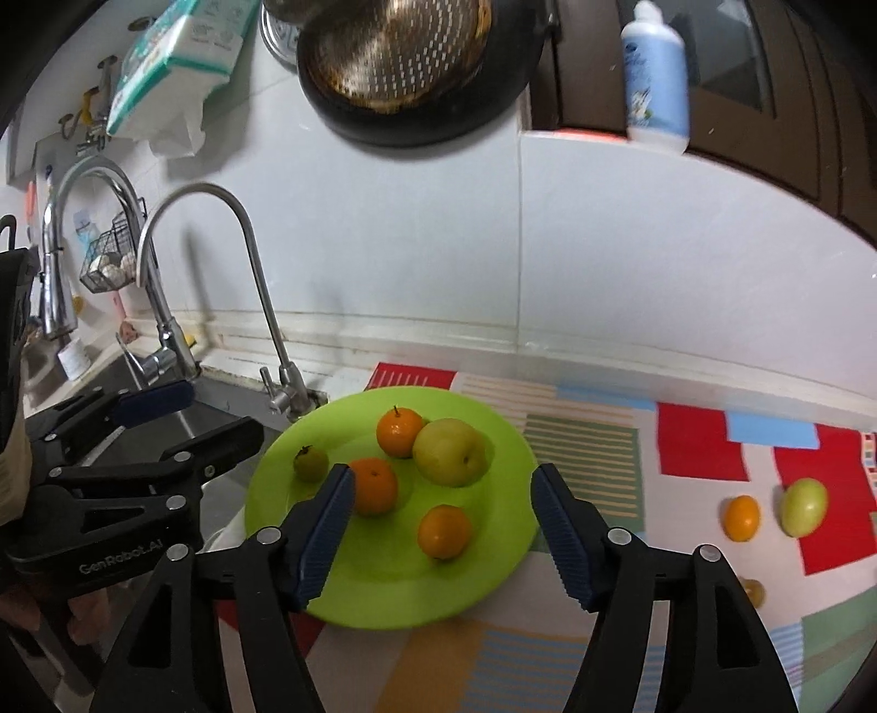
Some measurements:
Please state which is bigger in real life, the small orange fruit seen at x=445, y=528 or the green apple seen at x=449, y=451. the green apple
vertically in the picture, does the green apple go down or up to reach the green plate seen at x=382, y=583? down
Tell me the move, in the camera's own directions (left/right, up/down, forward/back), that brings the green plate seen at x=382, y=583 to where the small orange fruit seen at x=445, y=528 is. (in millimeters) right: 38 mm, up: 35 mm, forward: 11 mm
